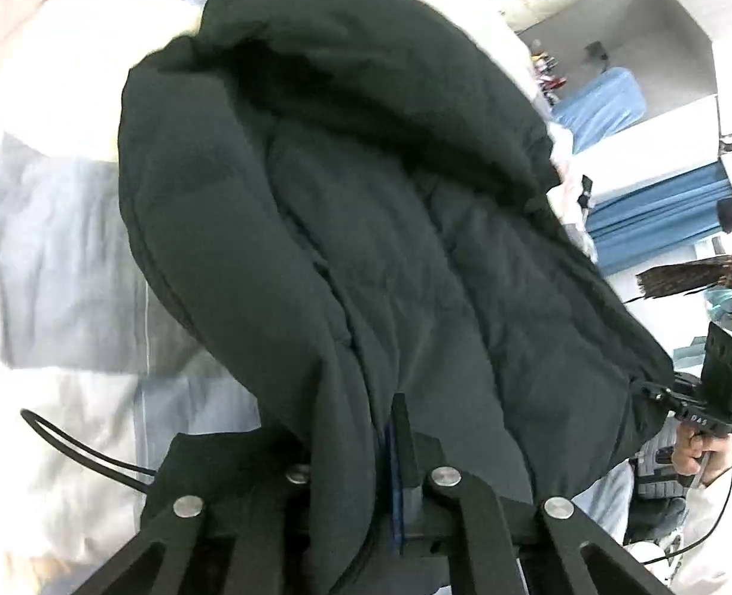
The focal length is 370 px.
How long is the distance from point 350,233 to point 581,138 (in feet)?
4.74

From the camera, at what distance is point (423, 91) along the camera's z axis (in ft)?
0.89

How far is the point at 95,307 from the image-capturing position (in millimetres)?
192

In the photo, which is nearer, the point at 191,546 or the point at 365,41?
the point at 191,546

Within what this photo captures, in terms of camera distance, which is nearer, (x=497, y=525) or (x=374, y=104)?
(x=497, y=525)

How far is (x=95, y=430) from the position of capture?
169 millimetres

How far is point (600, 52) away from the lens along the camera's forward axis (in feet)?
3.80

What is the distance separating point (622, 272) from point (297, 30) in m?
2.17

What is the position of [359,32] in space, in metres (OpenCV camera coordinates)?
(-0.006, -0.198, 0.223)

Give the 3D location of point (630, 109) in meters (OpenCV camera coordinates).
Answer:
(1.008, -0.738, 1.005)

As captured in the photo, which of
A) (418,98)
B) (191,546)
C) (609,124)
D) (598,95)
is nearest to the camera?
(191,546)

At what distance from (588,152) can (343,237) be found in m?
1.57

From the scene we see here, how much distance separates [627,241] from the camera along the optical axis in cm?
169.7

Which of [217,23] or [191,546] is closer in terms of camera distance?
[191,546]

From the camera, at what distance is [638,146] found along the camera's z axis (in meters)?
1.25

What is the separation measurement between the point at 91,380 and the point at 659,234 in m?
2.30

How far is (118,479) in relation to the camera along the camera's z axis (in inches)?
6.38

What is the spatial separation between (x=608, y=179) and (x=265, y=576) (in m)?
2.10

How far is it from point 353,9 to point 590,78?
5.472 feet

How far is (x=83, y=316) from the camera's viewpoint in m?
0.19

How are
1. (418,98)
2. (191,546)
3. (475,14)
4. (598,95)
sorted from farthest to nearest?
(598,95) > (475,14) > (418,98) > (191,546)

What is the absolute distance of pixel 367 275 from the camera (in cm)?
23.2

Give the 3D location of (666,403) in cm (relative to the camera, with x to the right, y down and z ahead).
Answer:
(34.1, 11.7, 30.1)
